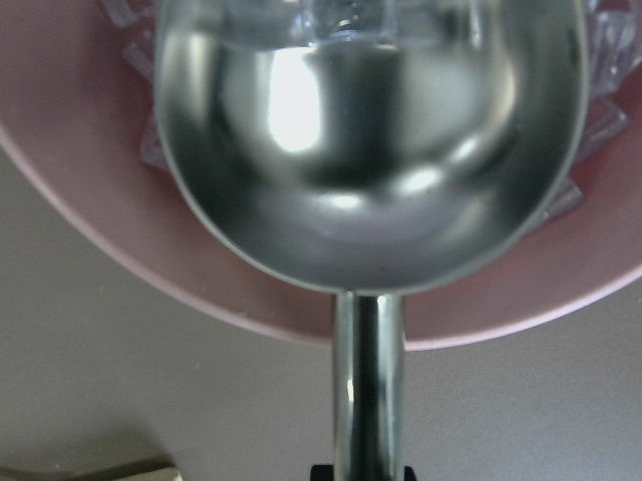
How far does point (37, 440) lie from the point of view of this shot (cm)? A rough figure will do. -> 22 cm
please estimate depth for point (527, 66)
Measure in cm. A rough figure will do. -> 11 cm
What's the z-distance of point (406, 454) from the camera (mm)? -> 226 mm
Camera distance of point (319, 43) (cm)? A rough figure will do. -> 12 cm
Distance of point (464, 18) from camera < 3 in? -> no
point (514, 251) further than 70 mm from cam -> yes
